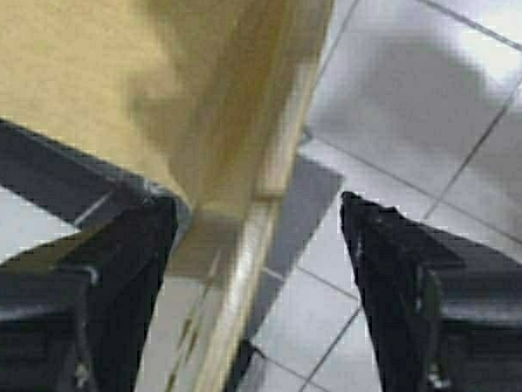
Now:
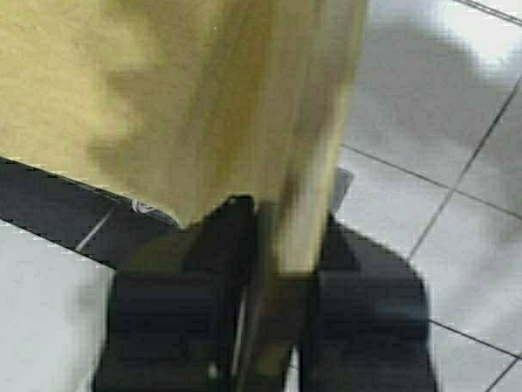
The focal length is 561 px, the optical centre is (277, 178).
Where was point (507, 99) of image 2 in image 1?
[498, 116]
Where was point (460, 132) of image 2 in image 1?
[451, 143]
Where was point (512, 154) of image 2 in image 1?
[499, 169]
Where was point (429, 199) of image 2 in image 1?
[416, 205]
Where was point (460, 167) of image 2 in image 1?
[446, 179]
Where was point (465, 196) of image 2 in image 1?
[452, 208]
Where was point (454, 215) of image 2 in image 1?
[439, 223]
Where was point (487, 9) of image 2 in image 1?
[484, 29]
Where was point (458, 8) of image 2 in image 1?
[458, 25]
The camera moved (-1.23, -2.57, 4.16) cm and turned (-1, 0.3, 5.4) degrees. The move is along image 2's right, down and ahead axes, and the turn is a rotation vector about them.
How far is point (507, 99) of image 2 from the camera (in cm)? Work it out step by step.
In image 1: (498, 116)
Lens distortion: small
With the camera's turn undone = (498, 116) rotated by (1, -0.3, -5.4) degrees = (488, 86)
Parallax in x = 488 − 507 = -19 px
Pixels from centre = 488 − 277 = 211 px
Depth = (focal length × move right − pixels from centre × move ahead) ÷ parallax = (561 × (-1.23) − 211 × 4.16) ÷ (-19) = (-690.03 − 877.76) ÷ (-19) = -1567.79 ÷ (-19) = 82.5 cm
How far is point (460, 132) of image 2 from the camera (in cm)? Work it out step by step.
In image 1: (451, 143)
Lens distortion: small
With the camera's turn undone = (451, 143) rotated by (1, -0.3, -5.4) degrees = (444, 117)
Parallax in x = 444 − 460 = -16 px
Pixels from centre = 444 − 277 = 167 px
Depth = (focal length × move right − pixels from centre × move ahead) ÷ parallax = (561 × (-1.23) − 167 × 4.16) ÷ (-16) = (-690.03 − 694.72) ÷ (-16) = -1384.75 ÷ (-16) = 86.5 cm
